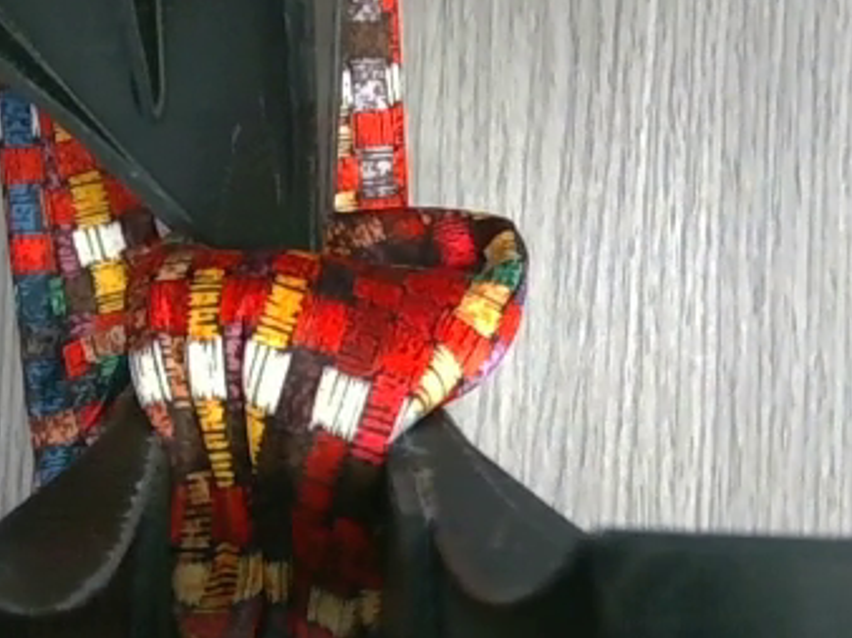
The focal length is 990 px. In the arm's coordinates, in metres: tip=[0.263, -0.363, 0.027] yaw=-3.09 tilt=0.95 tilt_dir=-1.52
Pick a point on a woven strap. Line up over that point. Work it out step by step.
Woven strap: at (276, 366)
Where the gripper would land: (292, 381)
Error right in the image ≈ -0.002 m
Error up in the image ≈ 0.004 m
Image right, in the arm's axes = (cos(yaw), sin(yaw)) = (cos(-3.09), sin(-3.09)) = (-0.999, -0.052)
Image up, in the arm's axes = (-sin(yaw), cos(yaw)) = (0.052, -0.999)
Move = error right × image right + error up × image up = -0.002 × (-0.999, -0.052) + 0.004 × (0.052, -0.999) = (0.002, -0.004) m
New position = tip + move = (0.263, -0.363) + (0.002, -0.004) = (0.265, -0.367) m
Length of the move = √(0.002² + (-0.004)²) = 0.004 m
Lined up to begin with (within 0.02 m)? 0.004 < 0.02, so yes
